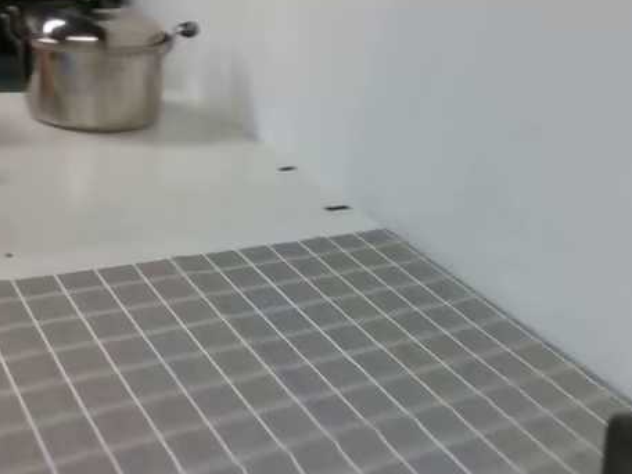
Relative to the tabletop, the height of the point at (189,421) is 0.0 centimetres.
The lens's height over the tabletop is 39.1 centimetres.
